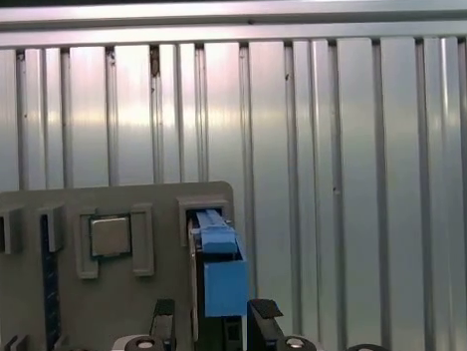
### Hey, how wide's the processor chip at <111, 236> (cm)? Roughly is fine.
roughly 3cm

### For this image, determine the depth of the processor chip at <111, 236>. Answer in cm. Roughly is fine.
roughly 33cm

